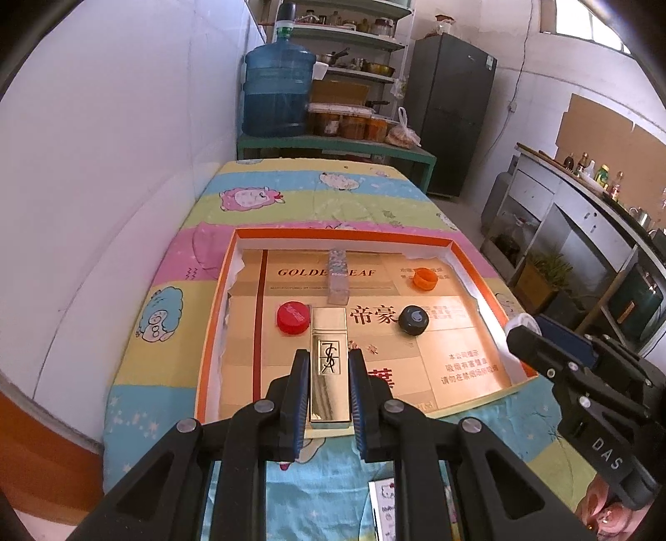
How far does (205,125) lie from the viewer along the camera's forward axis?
0.415 meters

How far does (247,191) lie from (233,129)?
1.467ft

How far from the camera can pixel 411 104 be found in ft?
5.159

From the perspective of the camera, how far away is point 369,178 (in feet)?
1.888

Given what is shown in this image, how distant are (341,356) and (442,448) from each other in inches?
2.53

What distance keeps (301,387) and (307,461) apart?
98 mm

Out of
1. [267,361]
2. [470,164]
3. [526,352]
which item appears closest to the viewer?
[526,352]

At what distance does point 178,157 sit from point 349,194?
324mm

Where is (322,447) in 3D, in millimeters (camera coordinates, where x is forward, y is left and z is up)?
(158, 5, -111)

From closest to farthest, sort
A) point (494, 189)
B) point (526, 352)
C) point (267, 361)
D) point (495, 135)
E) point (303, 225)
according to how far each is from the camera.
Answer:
point (526, 352)
point (267, 361)
point (303, 225)
point (494, 189)
point (495, 135)

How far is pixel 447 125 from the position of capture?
60.98 inches

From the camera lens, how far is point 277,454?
2.65 inches

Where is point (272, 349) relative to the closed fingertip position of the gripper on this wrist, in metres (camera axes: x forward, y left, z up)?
(0.081, 0.049, -0.015)

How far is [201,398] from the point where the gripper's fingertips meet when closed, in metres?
0.096

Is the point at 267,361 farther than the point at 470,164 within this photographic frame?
No

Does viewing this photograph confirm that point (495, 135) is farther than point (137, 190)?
Yes

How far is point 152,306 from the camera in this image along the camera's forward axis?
0.225 meters

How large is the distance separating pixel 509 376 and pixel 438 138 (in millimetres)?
2027

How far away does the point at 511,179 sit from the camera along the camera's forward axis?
1085mm

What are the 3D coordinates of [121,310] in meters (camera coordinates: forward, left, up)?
(0.195, 0.211, -0.020)

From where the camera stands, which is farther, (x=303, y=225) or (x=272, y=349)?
(x=303, y=225)

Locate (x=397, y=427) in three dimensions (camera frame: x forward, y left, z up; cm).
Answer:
(7.1, -2.1, -4.3)

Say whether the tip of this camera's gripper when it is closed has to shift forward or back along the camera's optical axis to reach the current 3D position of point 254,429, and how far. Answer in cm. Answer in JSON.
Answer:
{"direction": "back", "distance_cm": 6.0}

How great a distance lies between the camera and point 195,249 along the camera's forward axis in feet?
0.984

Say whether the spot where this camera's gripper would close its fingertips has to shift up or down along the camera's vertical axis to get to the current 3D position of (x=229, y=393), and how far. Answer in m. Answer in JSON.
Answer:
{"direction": "down", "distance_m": 0.046}

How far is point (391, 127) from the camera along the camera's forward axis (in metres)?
0.916

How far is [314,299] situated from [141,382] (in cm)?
18.5
